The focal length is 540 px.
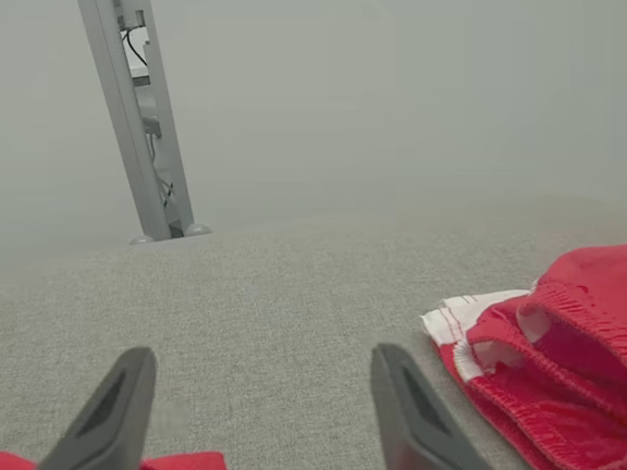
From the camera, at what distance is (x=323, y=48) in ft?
2.197

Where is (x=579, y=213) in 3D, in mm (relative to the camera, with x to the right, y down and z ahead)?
(202, -14, 437)

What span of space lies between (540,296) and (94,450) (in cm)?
20.6

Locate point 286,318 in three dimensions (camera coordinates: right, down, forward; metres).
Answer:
(-0.015, 0.048, 0.303)

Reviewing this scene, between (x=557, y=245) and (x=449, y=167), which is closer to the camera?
(x=557, y=245)

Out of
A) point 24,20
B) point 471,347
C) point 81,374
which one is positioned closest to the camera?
point 471,347

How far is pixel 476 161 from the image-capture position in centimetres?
77.0

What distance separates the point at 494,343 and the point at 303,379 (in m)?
0.088

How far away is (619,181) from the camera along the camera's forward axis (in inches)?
32.41

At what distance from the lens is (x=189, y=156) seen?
0.700 m

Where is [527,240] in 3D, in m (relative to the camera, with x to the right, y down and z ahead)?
(0.144, 0.006, 0.384)

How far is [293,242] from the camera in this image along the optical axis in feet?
1.330

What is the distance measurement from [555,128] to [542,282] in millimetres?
589

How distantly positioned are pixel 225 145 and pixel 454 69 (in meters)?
0.295

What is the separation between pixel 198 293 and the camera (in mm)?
335

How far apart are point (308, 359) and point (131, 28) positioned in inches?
19.96

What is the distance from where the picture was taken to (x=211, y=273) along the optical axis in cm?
36.2

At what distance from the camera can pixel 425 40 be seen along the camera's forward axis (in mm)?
687

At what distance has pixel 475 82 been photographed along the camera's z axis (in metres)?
0.719

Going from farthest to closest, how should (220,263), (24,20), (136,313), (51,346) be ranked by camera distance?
(24,20)
(220,263)
(136,313)
(51,346)

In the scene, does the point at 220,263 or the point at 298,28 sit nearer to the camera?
the point at 220,263

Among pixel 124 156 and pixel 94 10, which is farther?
pixel 124 156

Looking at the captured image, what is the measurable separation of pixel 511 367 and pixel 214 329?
0.153m
